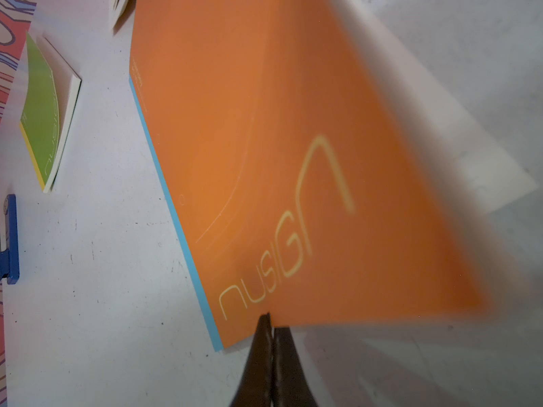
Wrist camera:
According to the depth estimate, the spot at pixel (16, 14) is 43.2 centimetres from the camera.
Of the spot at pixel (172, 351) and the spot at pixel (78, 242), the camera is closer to the spot at pixel (172, 351).
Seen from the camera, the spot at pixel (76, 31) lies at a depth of 27.0 centimetres.
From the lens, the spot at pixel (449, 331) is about 7.8 centimetres away.
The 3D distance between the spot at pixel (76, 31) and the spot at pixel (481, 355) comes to 43.2 centimetres.
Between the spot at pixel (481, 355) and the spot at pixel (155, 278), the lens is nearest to the spot at pixel (481, 355).
